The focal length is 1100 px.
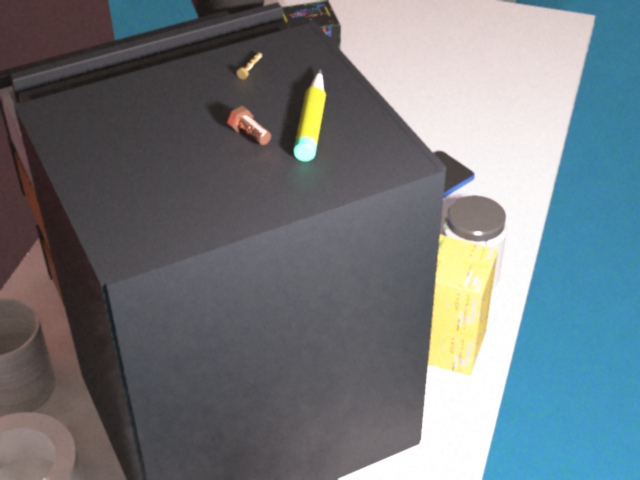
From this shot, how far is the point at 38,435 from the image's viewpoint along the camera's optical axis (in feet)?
3.564

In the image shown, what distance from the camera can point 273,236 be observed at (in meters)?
0.828

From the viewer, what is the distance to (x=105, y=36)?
200.5cm

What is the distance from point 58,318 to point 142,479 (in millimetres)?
354

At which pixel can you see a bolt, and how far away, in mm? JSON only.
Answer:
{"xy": [248, 125], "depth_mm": 894}

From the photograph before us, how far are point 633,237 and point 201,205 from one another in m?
1.777

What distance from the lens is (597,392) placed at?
2.125m

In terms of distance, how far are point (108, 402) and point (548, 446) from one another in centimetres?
121.9

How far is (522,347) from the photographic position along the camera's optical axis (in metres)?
2.210

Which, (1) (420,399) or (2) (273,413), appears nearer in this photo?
(2) (273,413)

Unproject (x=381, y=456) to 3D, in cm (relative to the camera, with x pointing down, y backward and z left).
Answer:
(21.7, -110.2, -6.2)

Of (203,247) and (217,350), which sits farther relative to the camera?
(217,350)

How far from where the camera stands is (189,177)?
34.17 inches

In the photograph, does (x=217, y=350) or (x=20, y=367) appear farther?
(x=20, y=367)

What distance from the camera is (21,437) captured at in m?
1.093

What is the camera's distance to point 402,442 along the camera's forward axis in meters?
1.103

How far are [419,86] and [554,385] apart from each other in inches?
32.34

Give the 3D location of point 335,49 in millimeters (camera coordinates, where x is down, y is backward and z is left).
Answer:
(-172, -994, -14)
